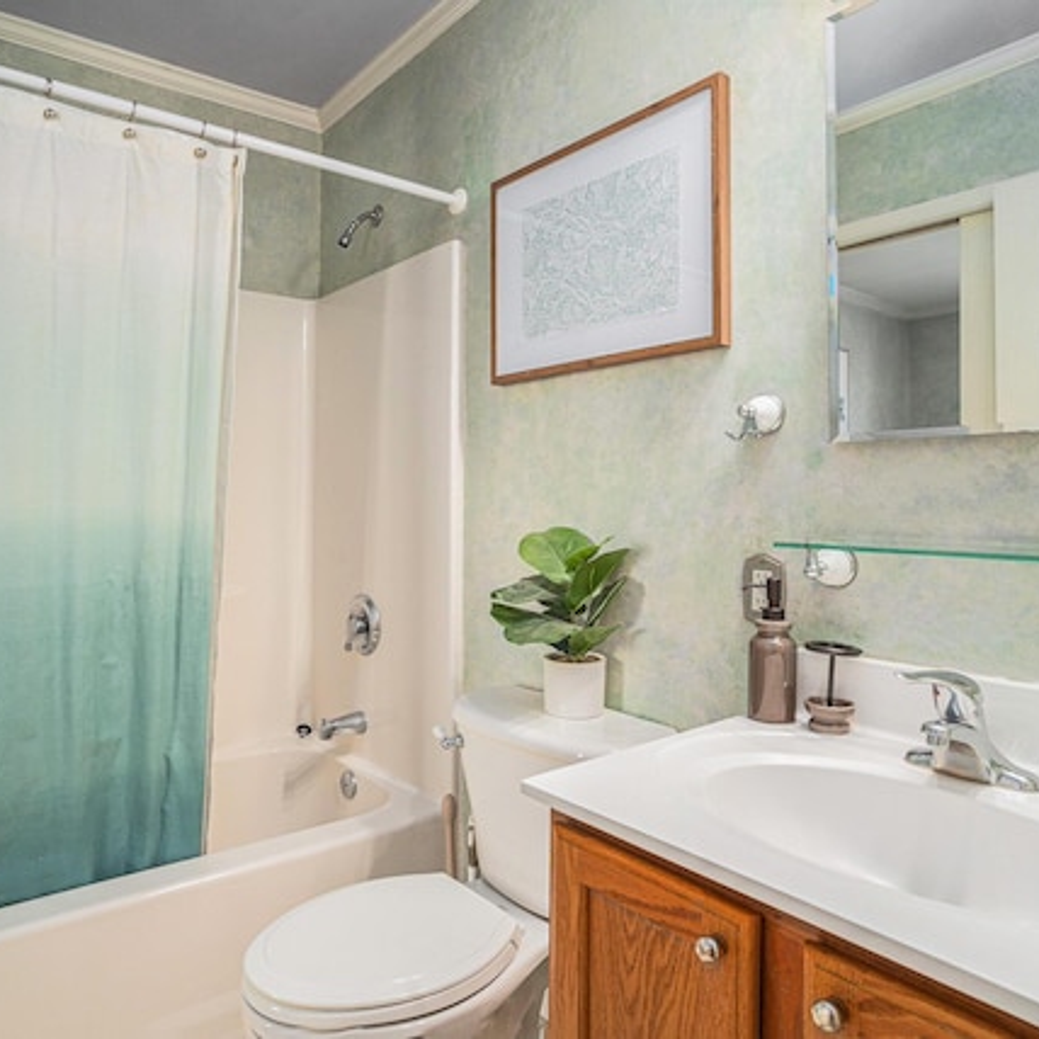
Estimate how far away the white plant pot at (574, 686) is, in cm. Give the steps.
Opposite edges: (589, 654), (589, 719)
Actual size ≈ 12.0 cm
Apparent size = 719 - 654 = 65 px
Focal length ≈ 760 px
Distance = focal length * actual size / apparent size = 760 * 12.0 / 65 = 140.3 cm
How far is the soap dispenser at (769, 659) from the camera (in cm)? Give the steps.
Opposite edges: (772, 576), (772, 724)
Actual size ≈ 21.9 cm
Apparent size = 724 - 576 = 148 px
Distance = focal length * actual size / apparent size = 760 * 21.9 / 148 = 112.5 cm
